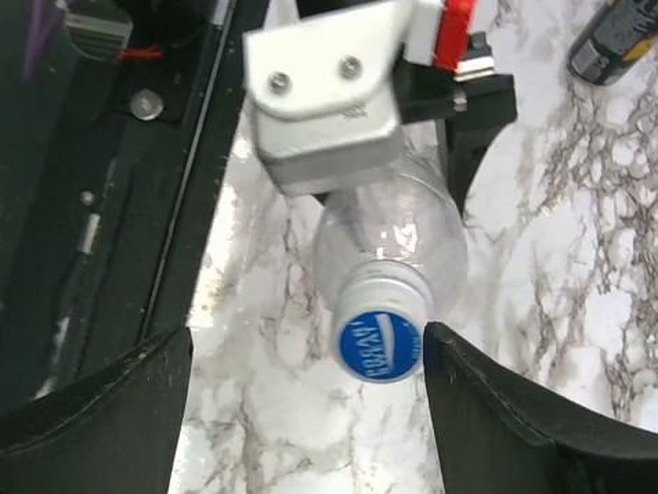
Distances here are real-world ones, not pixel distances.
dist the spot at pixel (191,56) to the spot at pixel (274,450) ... 36.7 centimeters
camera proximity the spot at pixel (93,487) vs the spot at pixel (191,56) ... The spot at pixel (93,487)
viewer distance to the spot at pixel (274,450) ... 44.1 centimeters
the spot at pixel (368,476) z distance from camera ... 43.7 centimeters
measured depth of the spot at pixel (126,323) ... 46.5 centimeters
